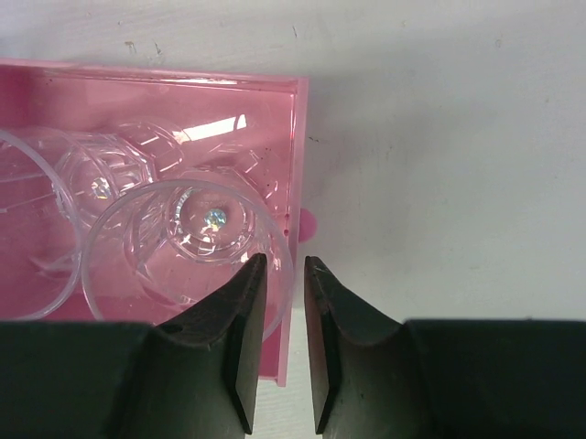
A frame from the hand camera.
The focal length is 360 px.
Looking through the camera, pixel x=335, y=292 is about 100 mm away.
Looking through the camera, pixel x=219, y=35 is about 202 mm away.
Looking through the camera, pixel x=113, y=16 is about 199 mm away.
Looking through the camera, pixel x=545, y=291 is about 250 mm away.
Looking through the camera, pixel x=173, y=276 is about 233 mm away.
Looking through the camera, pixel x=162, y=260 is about 230 mm away.
